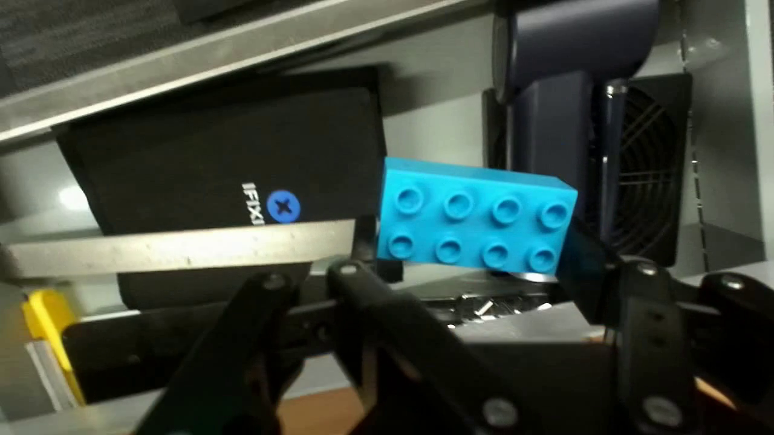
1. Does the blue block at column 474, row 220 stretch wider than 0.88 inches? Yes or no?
Yes
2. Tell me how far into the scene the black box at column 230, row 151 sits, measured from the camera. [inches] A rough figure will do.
About 12 inches from the camera.
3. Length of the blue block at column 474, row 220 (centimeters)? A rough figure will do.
Looks like 7 centimeters.
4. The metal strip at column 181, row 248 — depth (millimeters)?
The depth is 316 millimeters.
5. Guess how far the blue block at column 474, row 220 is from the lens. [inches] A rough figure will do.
It's roughly 6 inches from the lens.
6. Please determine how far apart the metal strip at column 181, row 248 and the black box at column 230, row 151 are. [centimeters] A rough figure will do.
About 8 centimeters, straight-line.
